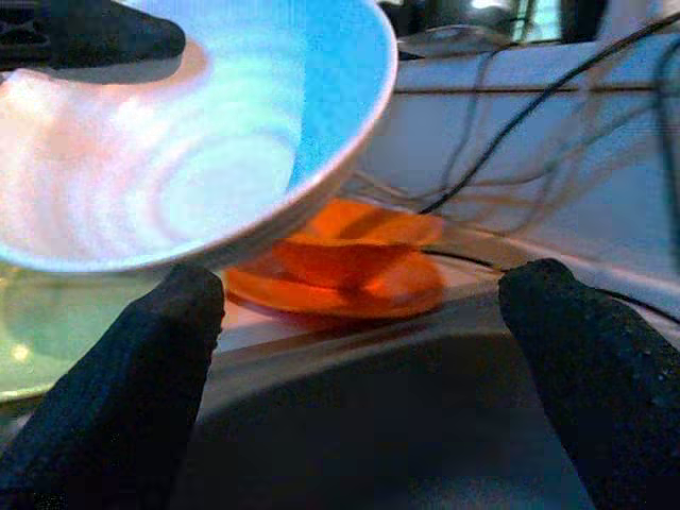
depth from camera for the white bowl seen at (180, 138)
Give it in m.
Answer: 0.207 m
What's the distance to the spot at (128, 43) from the camera position in m?
Answer: 0.193 m
what is distance of the spot at (391, 326) to the camera
Give it in m.
Answer: 0.340 m
If I drew a straight line from the white bowl seen at (180, 138) to the spot at (601, 337), how long would it be in m?
Answer: 0.195 m
Which is further off, the spot at (35, 323) or the spot at (567, 191)?
Answer: the spot at (567, 191)
